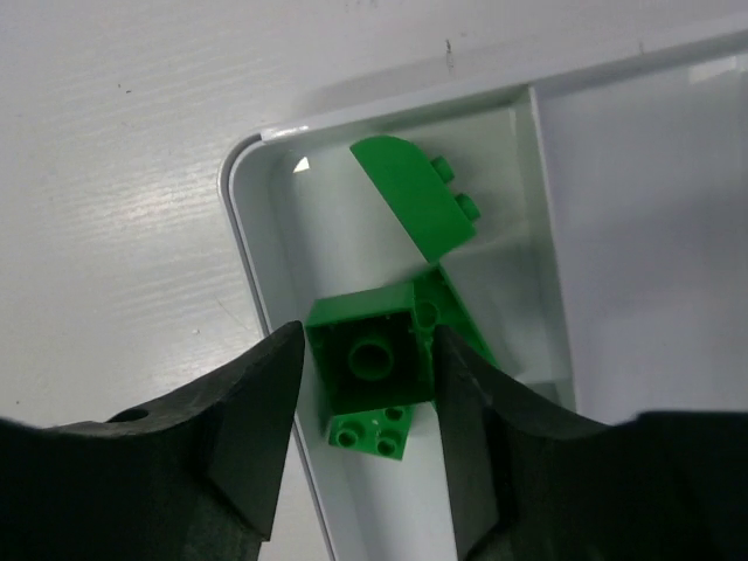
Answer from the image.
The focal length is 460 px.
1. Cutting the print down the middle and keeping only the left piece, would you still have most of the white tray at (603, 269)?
no
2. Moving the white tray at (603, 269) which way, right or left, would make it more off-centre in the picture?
right
